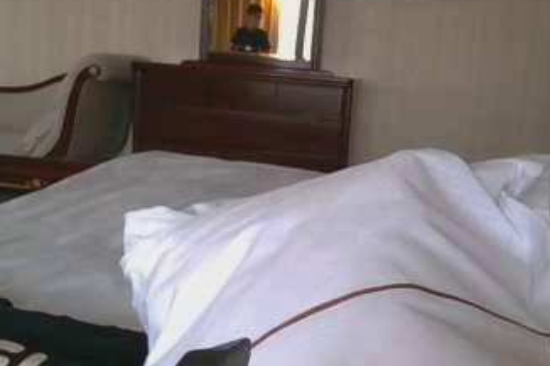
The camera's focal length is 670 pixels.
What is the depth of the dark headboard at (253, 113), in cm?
347.4
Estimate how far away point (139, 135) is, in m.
3.465
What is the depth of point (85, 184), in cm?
156.1
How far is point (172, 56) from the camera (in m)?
3.824
